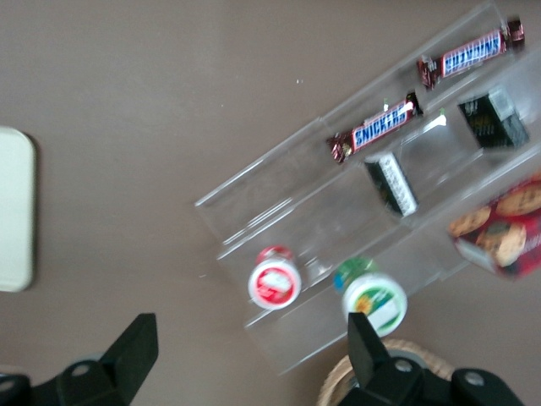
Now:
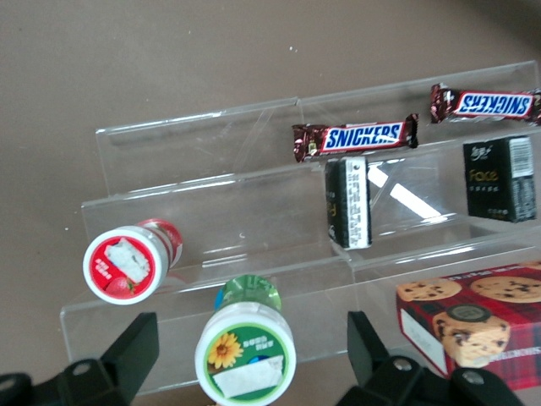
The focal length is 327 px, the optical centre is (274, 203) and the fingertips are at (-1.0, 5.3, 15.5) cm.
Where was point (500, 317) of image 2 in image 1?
[517, 223]
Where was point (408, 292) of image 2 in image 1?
[455, 230]
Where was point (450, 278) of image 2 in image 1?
[481, 209]
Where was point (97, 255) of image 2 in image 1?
[258, 285]
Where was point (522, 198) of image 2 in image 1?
[514, 132]
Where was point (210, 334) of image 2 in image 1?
[350, 303]
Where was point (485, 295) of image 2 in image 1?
[506, 215]
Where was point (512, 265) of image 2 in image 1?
[523, 182]
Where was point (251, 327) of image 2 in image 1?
[371, 289]
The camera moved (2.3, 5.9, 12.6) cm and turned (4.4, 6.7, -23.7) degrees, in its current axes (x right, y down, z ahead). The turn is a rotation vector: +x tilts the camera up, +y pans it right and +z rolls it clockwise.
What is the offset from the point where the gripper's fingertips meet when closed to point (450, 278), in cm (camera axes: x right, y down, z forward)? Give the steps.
Match in image 1: (481, 209)
Lens distortion: small
Without the rotation = (481, 209) rotated by (-4.4, -6.7, 23.7) degrees = (411, 304)
Disparity in x = 411 − 450 = -39 px
Pixels from centre = 411 − 274 = 137 px
Depth = (focal length × move right − pixels from centre × move ahead) ÷ disparity = (327 × 2.3 − 137 × 12.6) ÷ (-39) = (752.1 − 1726.2) ÷ (-39) = -974.1 ÷ (-39) = 25.0 cm
Right of the camera = (x − centre x) × depth ÷ focal length = (450 − 274) × 25.0 ÷ 327 = 13.5 cm
Down from the camera = (y − centre y) × depth ÷ focal length = (278 − 203) × 25.0 ÷ 327 = 5.7 cm
Offset = (right, down, depth) − fingertips = (13.5, 5.7, 25.0) − (-1.0, 5.3, 15.5) = (14.5, 0.4, 9.5) cm
Between the fingers? no
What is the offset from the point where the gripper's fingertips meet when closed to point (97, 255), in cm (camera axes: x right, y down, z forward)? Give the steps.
Match in image 1: (258, 285)
Lens distortion: small
Without the rotation = (258, 285) rotated by (-4.4, -6.7, 23.7) degrees = (181, 291)
Disparity in x = 181 − 97 = 84 px
Pixels from centre = 181 − 274 = -93 px
Depth = (focal length × move right − pixels from centre × move ahead) ÷ disparity = (327 × 2.3 − (-93) × 12.6) ÷ 84 = (752.1 − (-1171.8)) ÷ 84 = 1923.9 ÷ 84 = 22.9 cm
Right of the camera = (x − centre x) × depth ÷ focal length = (97 − 274) × 22.9 ÷ 327 = -12.4 cm
Down from the camera = (y − centre y) × depth ÷ focal length = (255 − 203) × 22.9 ÷ 327 = 3.6 cm
Offset = (right, down, depth) − fingertips = (-12.4, 3.6, 22.9) − (-1.0, 5.3, 15.5) = (-11.4, -1.7, 7.4) cm
Between the fingers? no
